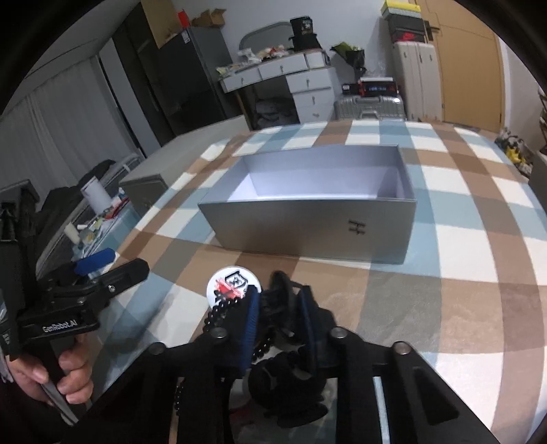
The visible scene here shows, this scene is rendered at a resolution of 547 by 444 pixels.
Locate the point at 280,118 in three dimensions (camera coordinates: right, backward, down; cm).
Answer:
(0.6, -172.2, -110.2)

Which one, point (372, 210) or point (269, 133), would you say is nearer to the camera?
point (372, 210)

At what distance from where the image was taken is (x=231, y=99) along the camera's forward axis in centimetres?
170.4

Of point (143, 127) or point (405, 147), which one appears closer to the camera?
point (405, 147)

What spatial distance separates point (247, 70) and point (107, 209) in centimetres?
147.4

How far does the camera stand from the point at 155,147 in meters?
2.42

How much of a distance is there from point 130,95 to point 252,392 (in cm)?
328.1

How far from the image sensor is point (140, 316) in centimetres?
19.1

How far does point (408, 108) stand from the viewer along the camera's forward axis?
1.07m

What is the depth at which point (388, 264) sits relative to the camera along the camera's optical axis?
0.521ft

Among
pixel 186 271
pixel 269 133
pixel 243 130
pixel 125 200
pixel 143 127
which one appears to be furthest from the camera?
pixel 143 127

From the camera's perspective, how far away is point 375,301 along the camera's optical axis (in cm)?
14.1

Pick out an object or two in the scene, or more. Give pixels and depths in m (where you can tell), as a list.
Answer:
- black beaded bracelet [222,309]
- open silver-grey box [308,222]: 0.157 m
- round white badge [232,285]: 0.155 m

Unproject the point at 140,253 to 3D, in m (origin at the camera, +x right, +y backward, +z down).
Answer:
(-0.222, -0.283, 0.025)

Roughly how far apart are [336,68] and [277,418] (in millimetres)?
2111

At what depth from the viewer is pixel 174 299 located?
0.646 feet

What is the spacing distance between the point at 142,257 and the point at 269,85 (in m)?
2.13

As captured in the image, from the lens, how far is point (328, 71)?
1.17 metres
